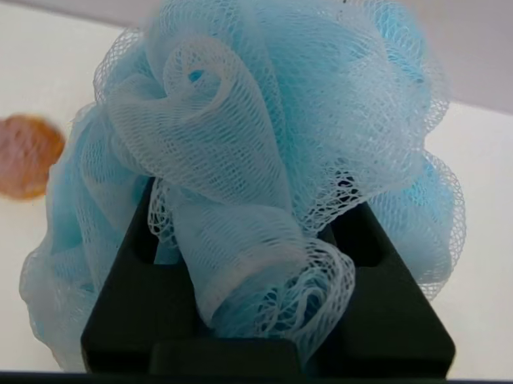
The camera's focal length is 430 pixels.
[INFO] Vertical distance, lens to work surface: 37 cm.
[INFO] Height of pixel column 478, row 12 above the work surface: 12 cm.
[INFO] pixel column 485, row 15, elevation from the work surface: 11 cm.
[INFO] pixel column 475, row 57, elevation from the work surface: 7 cm.
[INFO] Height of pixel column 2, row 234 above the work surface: 0 cm.
